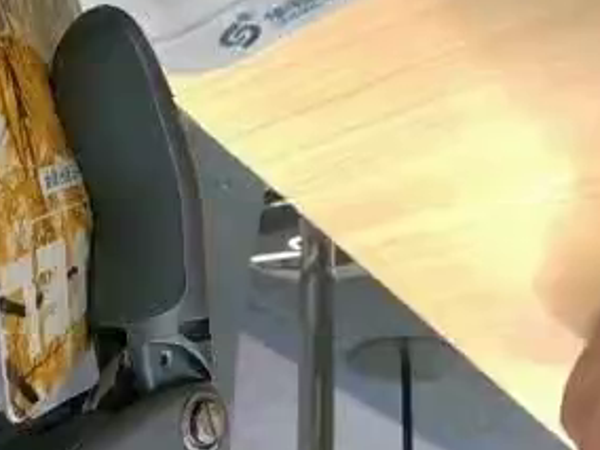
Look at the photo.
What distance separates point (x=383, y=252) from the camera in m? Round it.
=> Roughly 0.34 m from the viewpoint.
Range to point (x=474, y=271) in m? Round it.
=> Somewhere near 0.36 m.
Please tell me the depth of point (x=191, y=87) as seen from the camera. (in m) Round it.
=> Looks like 0.26 m.
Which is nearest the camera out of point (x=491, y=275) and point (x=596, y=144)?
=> That would be point (x=596, y=144).
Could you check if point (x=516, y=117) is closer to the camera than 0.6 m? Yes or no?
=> yes
